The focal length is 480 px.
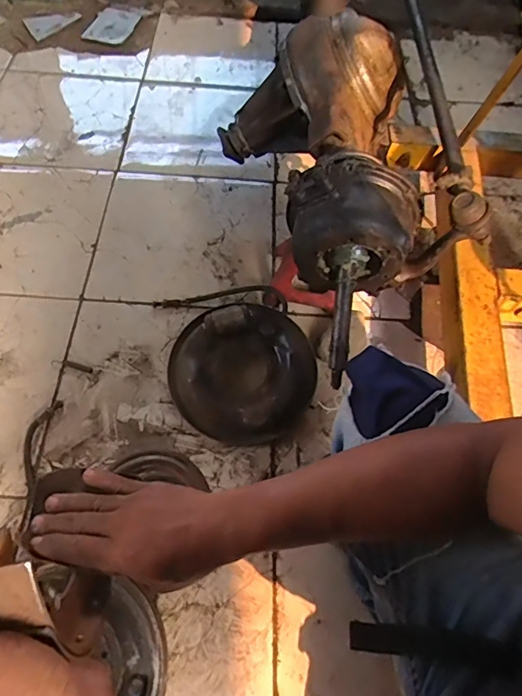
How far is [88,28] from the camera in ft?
4.664

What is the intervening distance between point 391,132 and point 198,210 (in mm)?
469

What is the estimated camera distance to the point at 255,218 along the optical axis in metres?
1.131

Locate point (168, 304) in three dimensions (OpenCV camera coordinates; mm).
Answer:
(-196, -92, 991)

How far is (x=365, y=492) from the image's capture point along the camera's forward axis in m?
0.375

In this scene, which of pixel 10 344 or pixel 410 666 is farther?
pixel 10 344

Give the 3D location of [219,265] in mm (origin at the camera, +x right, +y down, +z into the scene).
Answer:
(-94, -185, 1063)

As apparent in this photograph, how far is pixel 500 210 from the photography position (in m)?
1.193

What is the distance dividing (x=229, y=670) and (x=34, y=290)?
0.774 meters

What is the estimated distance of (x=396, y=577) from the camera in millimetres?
460

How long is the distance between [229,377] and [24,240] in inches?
22.59

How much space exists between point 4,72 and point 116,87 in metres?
0.335

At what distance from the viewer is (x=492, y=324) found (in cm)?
83.1

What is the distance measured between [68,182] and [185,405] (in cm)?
67.5

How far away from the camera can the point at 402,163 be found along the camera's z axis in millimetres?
1093

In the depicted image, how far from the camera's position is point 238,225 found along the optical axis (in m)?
1.121

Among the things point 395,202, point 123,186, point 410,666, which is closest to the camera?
point 410,666

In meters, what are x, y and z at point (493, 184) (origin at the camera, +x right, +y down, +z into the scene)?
(0.558, -0.396, 1.176)

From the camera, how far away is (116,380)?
2.955 feet

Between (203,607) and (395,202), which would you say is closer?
(395,202)

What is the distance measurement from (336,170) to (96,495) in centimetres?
50.6

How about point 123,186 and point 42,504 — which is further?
point 123,186

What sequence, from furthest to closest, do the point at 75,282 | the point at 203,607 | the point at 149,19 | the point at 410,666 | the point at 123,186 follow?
the point at 149,19 → the point at 123,186 → the point at 75,282 → the point at 203,607 → the point at 410,666
